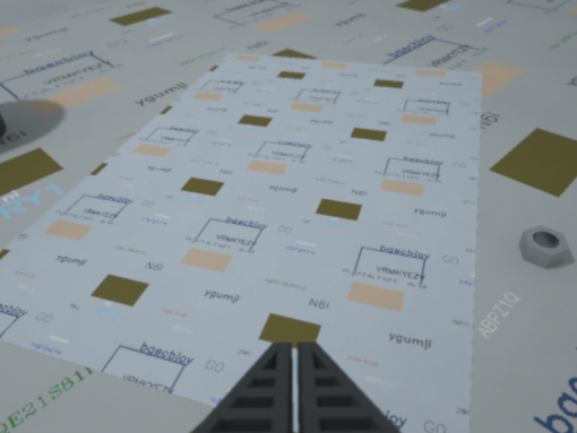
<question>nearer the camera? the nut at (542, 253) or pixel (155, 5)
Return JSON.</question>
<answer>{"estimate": "nut at (542, 253)"}</answer>
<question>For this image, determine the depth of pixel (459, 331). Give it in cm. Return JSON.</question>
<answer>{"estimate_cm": 17.1}</answer>
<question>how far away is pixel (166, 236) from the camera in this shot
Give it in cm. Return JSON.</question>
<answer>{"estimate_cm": 22.1}</answer>
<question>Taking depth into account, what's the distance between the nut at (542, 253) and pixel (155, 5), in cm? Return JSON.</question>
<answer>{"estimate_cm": 50.6}</answer>
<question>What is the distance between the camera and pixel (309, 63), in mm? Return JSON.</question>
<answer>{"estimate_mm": 375}</answer>
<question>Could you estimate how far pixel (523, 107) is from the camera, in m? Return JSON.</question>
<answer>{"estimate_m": 0.299}</answer>
